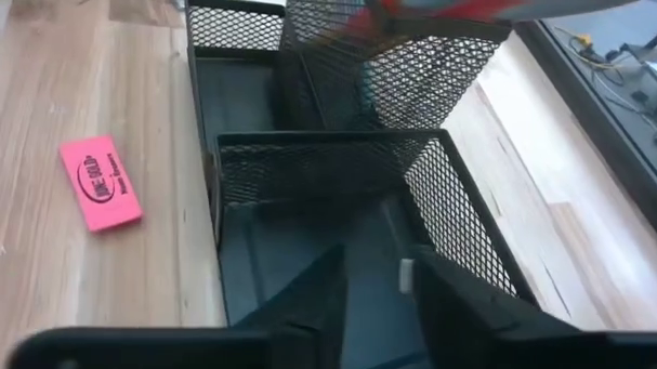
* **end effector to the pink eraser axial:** 4cm
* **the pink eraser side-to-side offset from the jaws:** 12cm left
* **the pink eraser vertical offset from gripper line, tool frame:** 1cm up
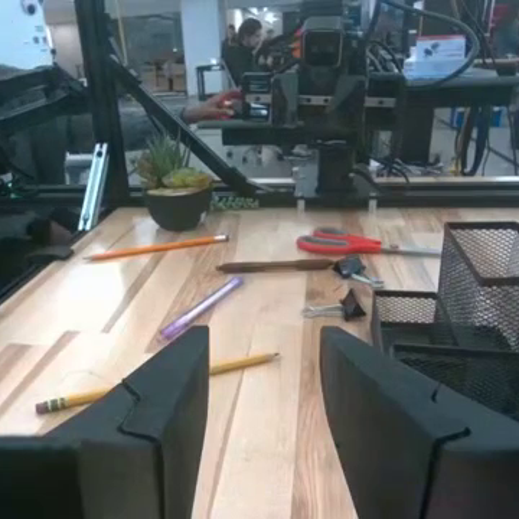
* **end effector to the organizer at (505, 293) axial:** 16cm
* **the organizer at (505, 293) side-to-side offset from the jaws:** 16cm right
